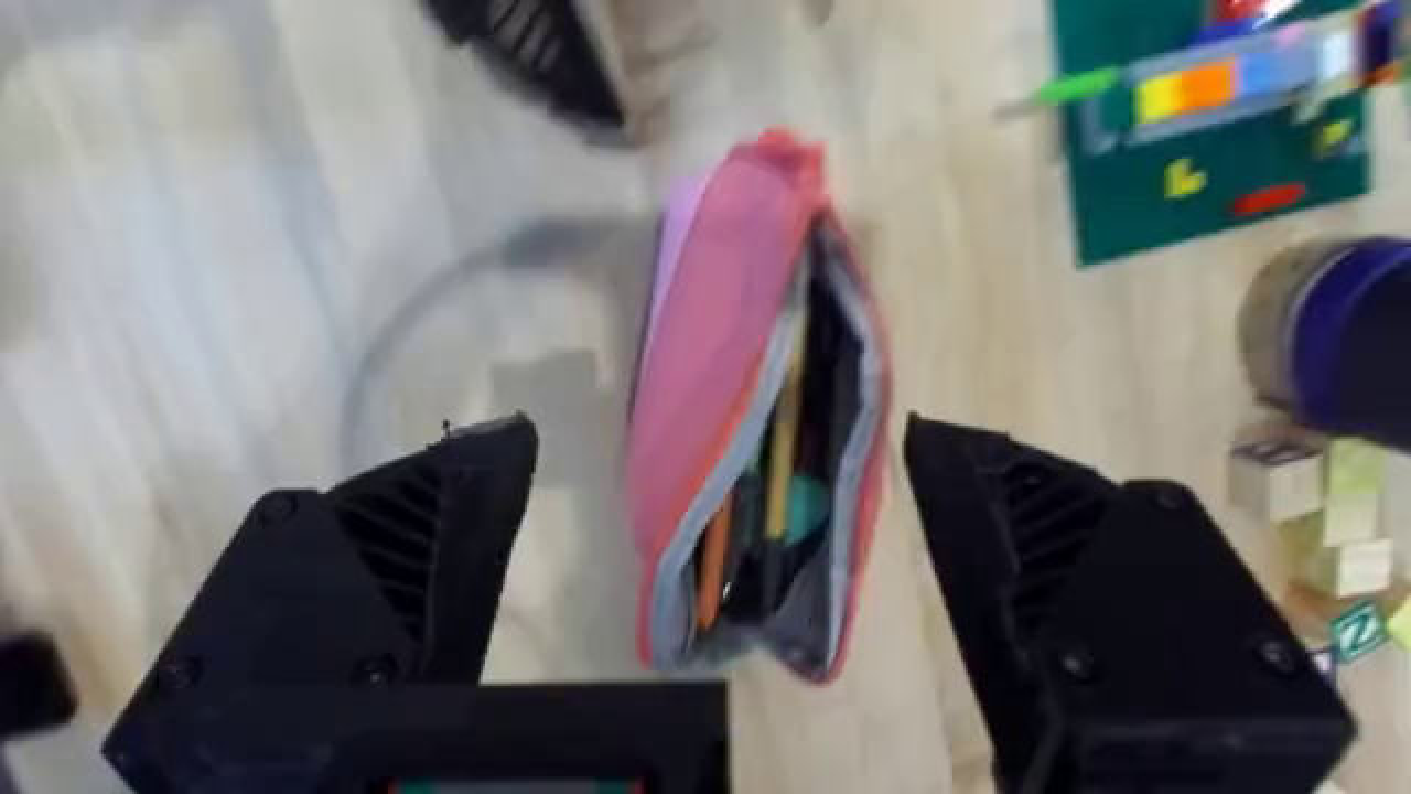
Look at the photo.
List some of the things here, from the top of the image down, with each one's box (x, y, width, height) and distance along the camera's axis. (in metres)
- pink pencil case: [626, 132, 265, 550]; 0.306 m
- yellow pencil: [765, 307, 44, 236]; 0.362 m
- wooden letter block: [1230, 439, 93, 84]; 0.410 m
- wooden letter block: [1323, 439, 62, 108]; 0.416 m
- orange pencil: [697, 492, 37, 139]; 0.367 m
- wooden letter block: [1299, 538, 97, 60]; 0.425 m
- wooden letter block: [1332, 602, 57, 62]; 0.432 m
- wooden letter block: [1310, 646, 28, 42]; 0.433 m

